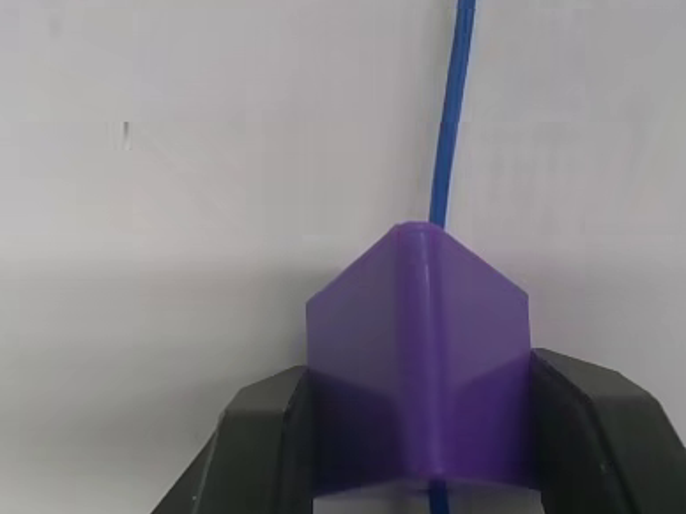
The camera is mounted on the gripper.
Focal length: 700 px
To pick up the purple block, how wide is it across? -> 1.2 in
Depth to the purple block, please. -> 3.0 in
